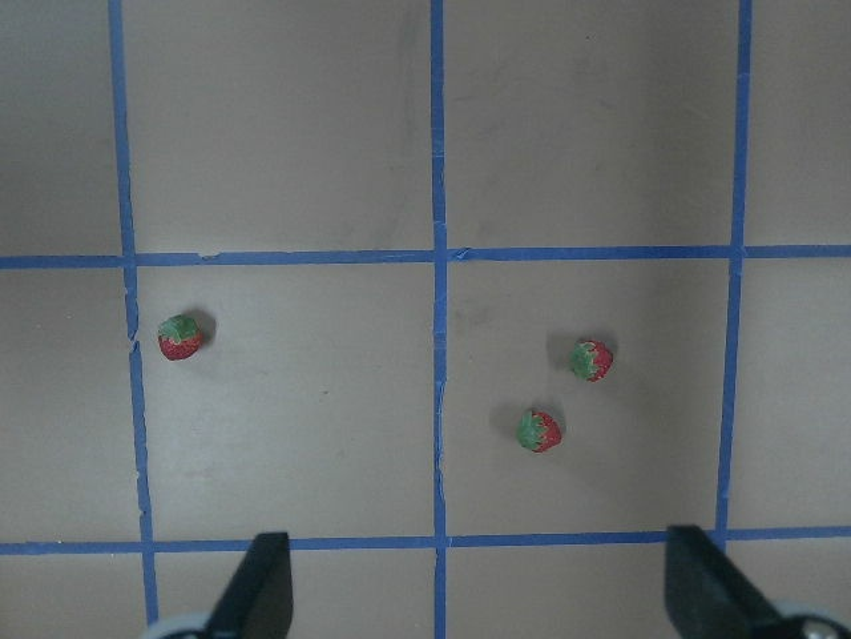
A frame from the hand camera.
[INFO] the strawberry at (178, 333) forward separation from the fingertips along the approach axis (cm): 30.4
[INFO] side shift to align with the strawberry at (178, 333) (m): 0.202 left
